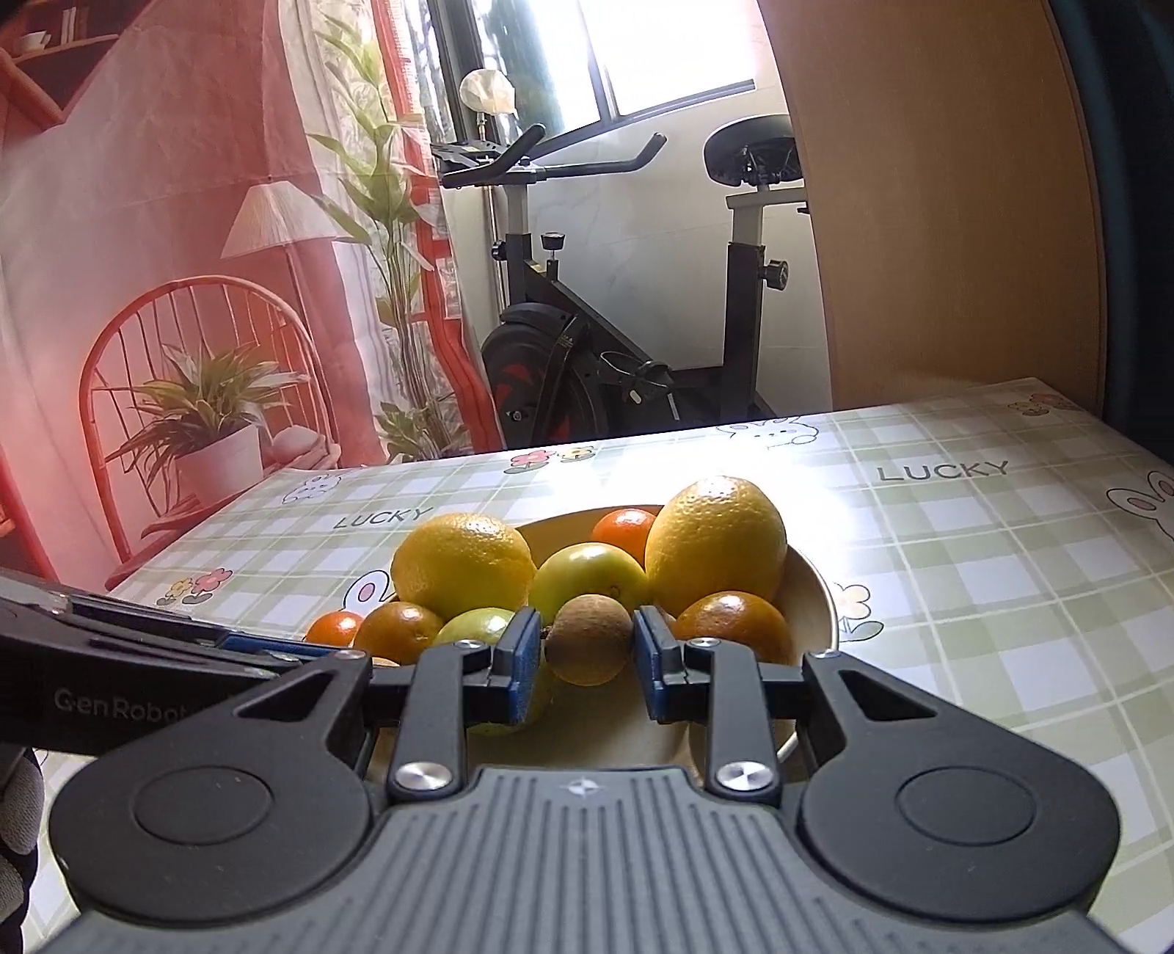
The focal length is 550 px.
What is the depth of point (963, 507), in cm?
23.8
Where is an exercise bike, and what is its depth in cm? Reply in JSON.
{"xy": [569, 376], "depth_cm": 120.1}
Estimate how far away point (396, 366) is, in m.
1.00
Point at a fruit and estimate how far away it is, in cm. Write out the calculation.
Location: (719, 534)
Edge pixels: (646, 554), (785, 530)
Apparent span = √((785 - 646)² + (554 - 530)²) = 141 px
True span ≈ 5.1 cm
Depth = focal length × true span / apparent span = 550 × 5.1 / 141 = 19.9 cm
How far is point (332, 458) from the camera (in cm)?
81.8
